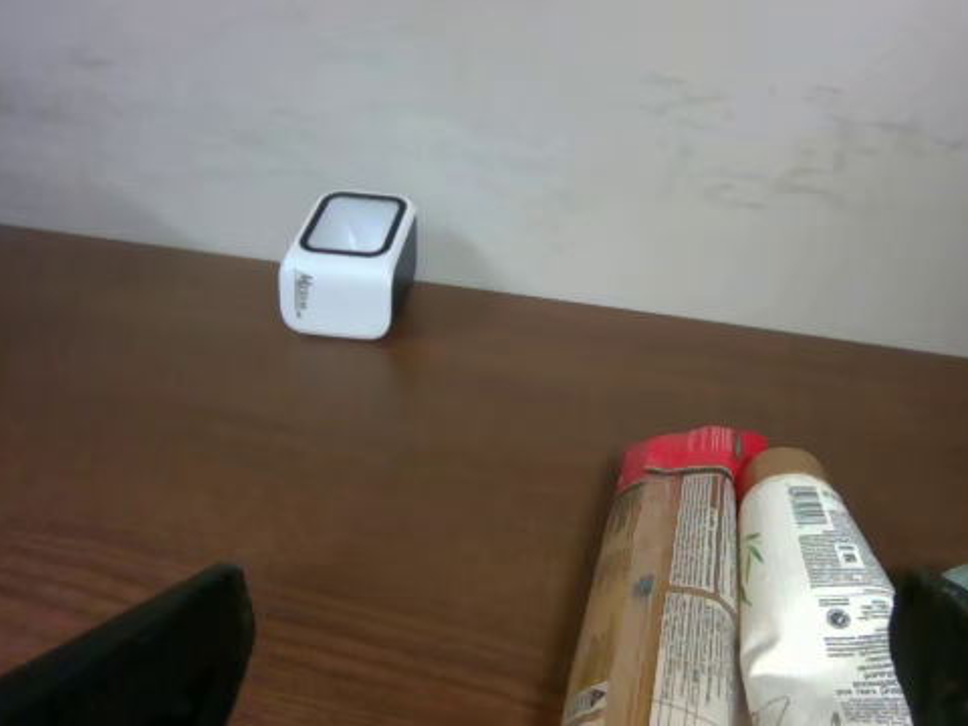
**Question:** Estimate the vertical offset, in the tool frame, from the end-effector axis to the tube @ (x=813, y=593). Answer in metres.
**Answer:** down: 0.11

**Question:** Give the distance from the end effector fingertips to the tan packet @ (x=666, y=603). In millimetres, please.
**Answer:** 177

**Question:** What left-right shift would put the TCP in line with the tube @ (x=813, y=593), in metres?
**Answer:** right: 0.09

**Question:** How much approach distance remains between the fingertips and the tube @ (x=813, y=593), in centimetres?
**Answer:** 11

